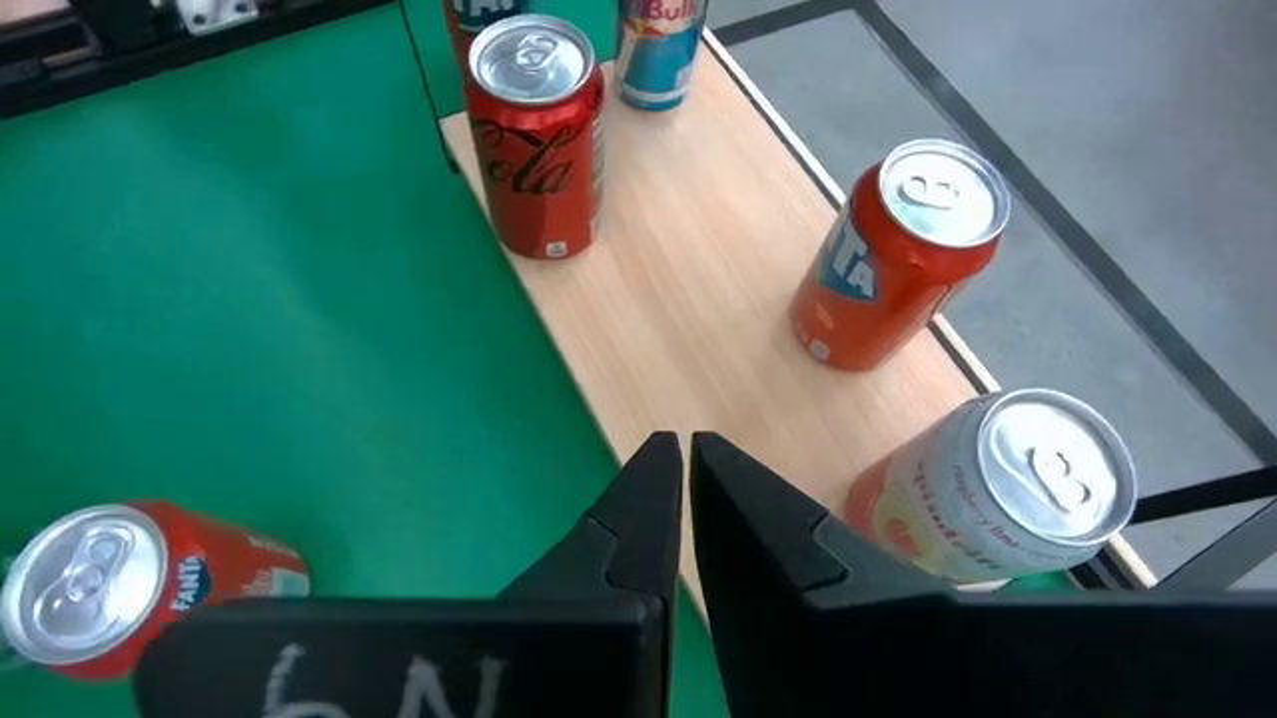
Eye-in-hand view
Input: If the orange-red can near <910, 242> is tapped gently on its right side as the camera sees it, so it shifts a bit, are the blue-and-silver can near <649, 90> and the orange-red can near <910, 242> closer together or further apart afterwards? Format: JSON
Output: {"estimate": "closer together"}
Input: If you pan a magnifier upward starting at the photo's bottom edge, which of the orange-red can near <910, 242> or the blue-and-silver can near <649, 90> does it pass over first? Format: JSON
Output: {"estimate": "the orange-red can"}
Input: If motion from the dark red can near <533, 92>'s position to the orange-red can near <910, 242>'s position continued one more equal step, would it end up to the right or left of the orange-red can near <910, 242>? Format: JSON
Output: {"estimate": "right"}
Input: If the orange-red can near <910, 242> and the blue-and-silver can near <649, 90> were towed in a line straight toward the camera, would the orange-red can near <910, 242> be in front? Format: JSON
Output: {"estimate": "yes"}
